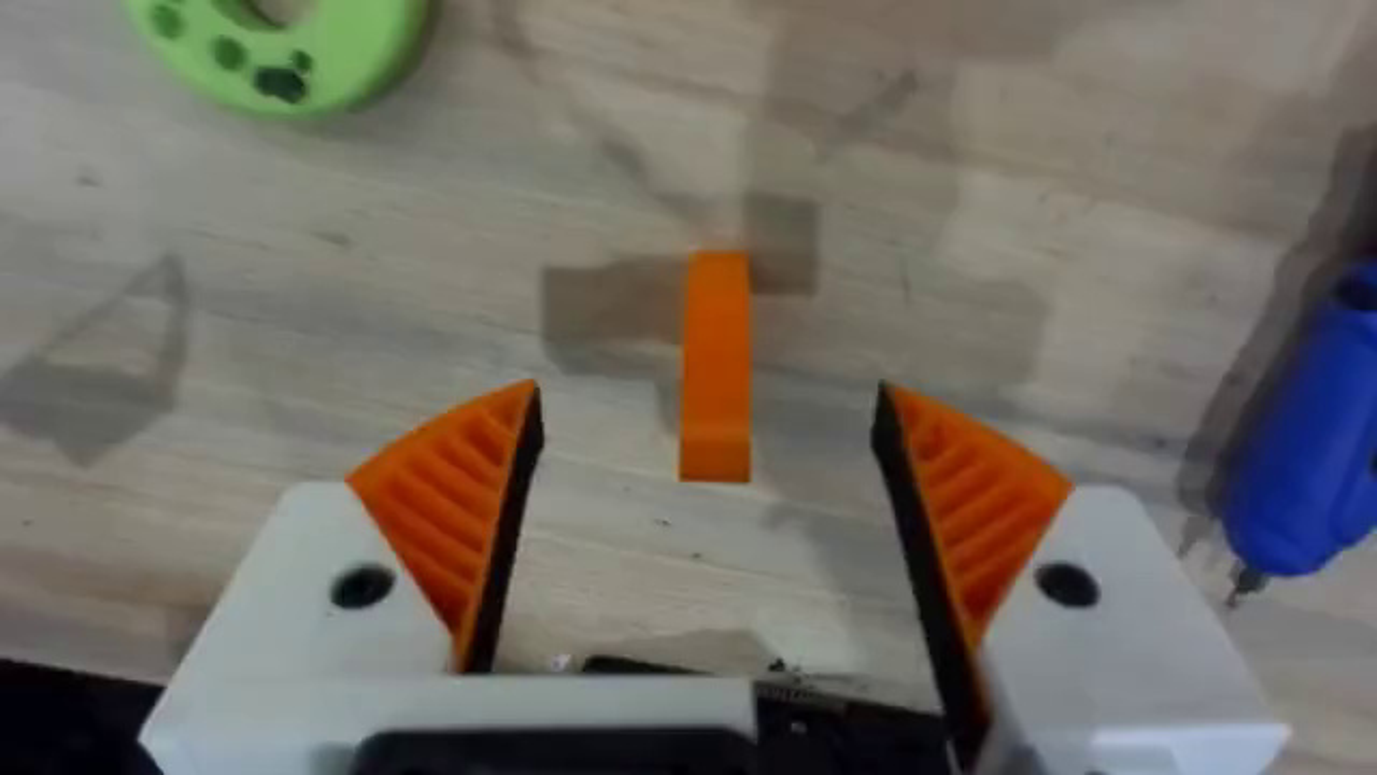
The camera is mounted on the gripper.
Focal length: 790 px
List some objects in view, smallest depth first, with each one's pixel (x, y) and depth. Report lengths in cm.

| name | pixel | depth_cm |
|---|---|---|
| orange block | [715, 438] | 20.7 |
| green ring | [341, 54] | 23.6 |
| blue electric screwdriver | [1300, 489] | 27.9 |

